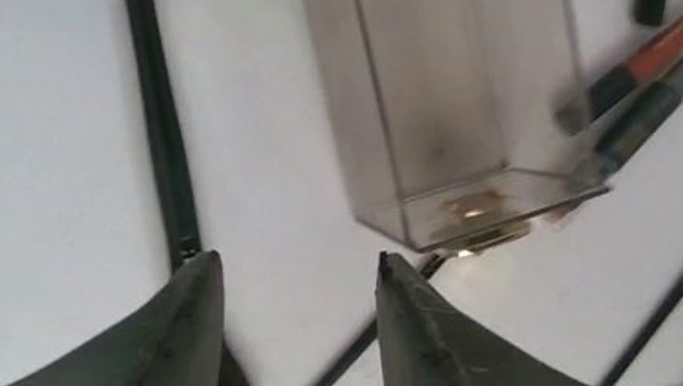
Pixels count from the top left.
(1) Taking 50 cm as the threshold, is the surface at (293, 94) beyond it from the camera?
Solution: no
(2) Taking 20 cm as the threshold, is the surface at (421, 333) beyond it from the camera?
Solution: no
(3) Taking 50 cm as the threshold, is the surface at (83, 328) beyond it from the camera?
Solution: no
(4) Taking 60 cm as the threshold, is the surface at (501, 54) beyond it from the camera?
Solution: no
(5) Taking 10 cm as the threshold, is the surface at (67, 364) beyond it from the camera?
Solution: no
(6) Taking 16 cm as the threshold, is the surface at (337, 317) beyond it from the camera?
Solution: yes
